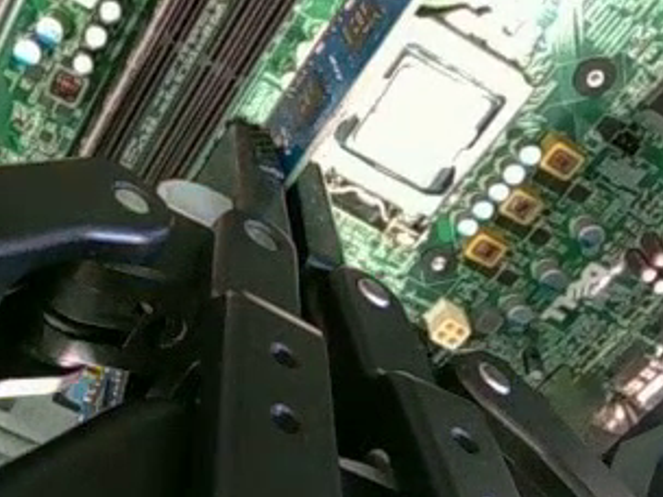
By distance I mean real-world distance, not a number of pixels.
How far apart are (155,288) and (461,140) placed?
0.558 feet

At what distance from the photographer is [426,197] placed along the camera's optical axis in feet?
0.907

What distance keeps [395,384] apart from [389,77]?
0.536 ft

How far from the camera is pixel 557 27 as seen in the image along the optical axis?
0.256m

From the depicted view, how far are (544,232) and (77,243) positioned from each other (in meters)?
0.215

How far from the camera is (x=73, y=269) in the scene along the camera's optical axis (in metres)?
0.105

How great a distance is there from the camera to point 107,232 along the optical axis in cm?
10.5

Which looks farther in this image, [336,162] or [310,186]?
[336,162]

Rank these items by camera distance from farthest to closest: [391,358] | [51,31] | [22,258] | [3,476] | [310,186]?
[51,31]
[310,186]
[391,358]
[22,258]
[3,476]

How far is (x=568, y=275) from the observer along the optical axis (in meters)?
0.301

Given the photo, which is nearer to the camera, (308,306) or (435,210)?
(308,306)

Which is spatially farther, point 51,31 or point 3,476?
point 51,31

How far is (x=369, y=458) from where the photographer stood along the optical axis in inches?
4.09

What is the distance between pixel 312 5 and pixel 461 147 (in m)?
0.062

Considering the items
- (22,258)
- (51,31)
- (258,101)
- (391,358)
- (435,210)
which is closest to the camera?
(22,258)

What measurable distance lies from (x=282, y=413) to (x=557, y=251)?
22.3cm

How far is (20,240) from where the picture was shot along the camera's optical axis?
93 mm

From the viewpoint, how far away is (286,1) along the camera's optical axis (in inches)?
9.47

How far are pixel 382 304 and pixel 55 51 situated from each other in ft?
0.524

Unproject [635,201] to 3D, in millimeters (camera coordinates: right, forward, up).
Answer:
(94, 289, 15)

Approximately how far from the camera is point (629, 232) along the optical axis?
29.5 cm

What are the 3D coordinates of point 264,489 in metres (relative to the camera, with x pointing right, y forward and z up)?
(-0.006, 0.076, -0.021)

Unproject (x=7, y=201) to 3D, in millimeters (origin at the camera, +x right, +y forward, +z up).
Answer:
(-38, 97, 5)
